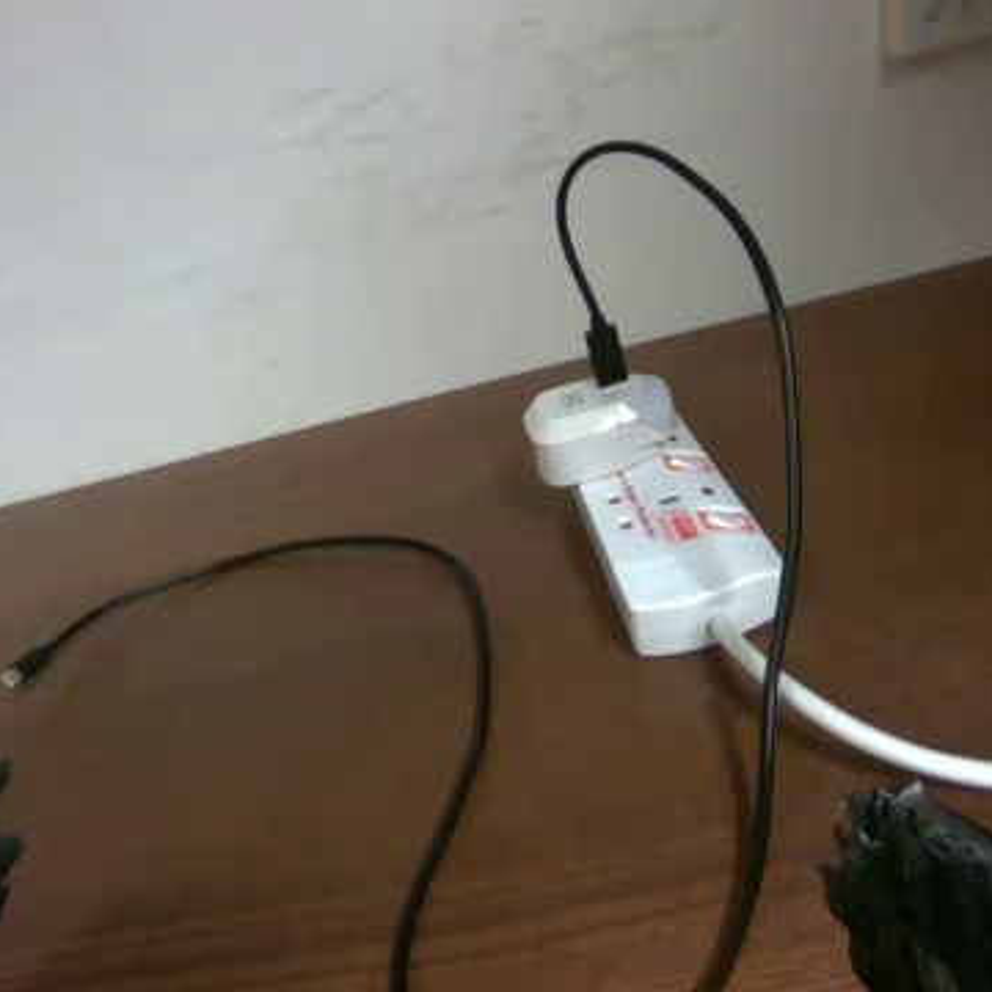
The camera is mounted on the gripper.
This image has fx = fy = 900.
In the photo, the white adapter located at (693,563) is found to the right of the gripper.
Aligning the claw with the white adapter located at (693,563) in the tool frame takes 4.1 in right and 4.0 in down.
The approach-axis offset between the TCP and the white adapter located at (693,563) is 9.5 in.
